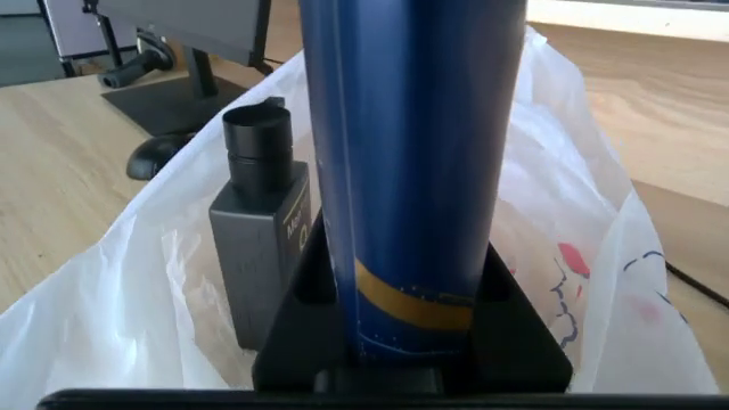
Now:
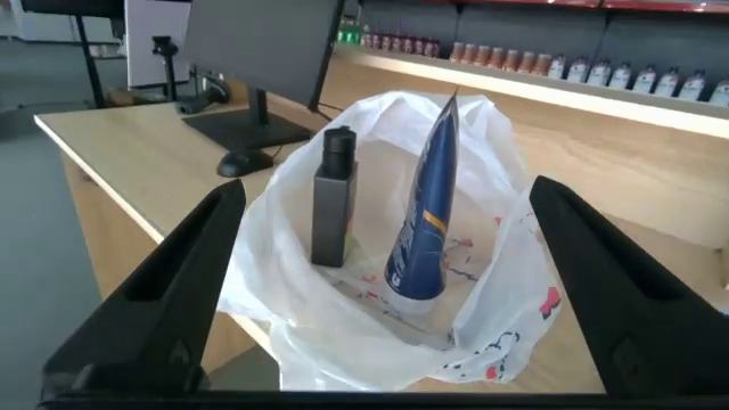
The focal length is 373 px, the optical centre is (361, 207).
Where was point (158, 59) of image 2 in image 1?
[92, 20]
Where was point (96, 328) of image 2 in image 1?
on the gripper
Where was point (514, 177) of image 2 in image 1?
[599, 172]
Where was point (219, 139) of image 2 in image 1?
[141, 120]
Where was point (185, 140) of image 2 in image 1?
[99, 125]
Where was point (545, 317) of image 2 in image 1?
out of view
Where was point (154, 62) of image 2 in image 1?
[82, 23]
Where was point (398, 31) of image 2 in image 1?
out of view
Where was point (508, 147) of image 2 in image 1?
[580, 115]
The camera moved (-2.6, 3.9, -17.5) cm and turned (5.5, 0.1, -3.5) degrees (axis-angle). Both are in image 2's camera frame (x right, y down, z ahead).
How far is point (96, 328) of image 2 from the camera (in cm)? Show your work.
Same point in image 1: it moves with the camera, so can't triangulate
Estimated depth ≈ 6.6 cm
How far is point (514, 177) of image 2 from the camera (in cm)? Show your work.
Same point in image 1: (599, 172)
Lens distortion: small
With the camera's turn undone = (599, 172) rotated by (-5.5, -0.1, 3.5) degrees = (598, 222)
Parallax in x = 598 - 514 = 84 px
Pixels from centre = 598 - 361 = 237 px
Depth = (focal length * move right - pixels from centre * move ahead) / parallax = (373 * (-2.6) - 237 * (-17.5)) / 84 = (-969.8 - (-4147.5)) / 84 = 3177.7 / 84 = 37.8 cm
